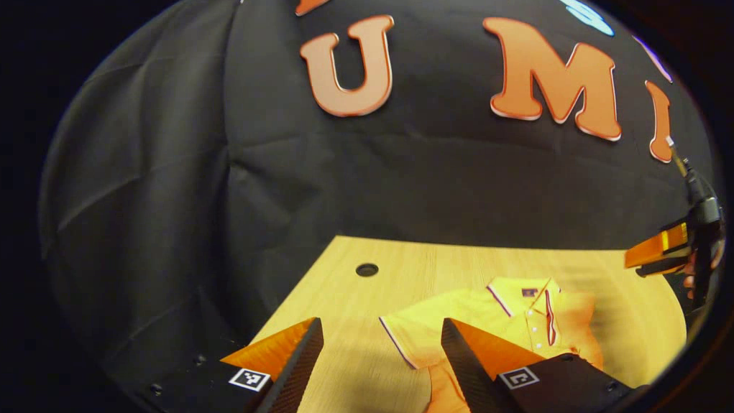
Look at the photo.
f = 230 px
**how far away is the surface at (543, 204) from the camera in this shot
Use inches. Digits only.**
19.3

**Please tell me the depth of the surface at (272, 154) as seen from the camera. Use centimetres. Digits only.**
65.8

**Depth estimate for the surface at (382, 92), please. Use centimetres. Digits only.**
51.1

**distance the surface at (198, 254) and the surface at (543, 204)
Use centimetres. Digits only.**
101.5

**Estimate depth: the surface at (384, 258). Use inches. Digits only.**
24.2

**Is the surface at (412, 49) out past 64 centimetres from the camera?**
no

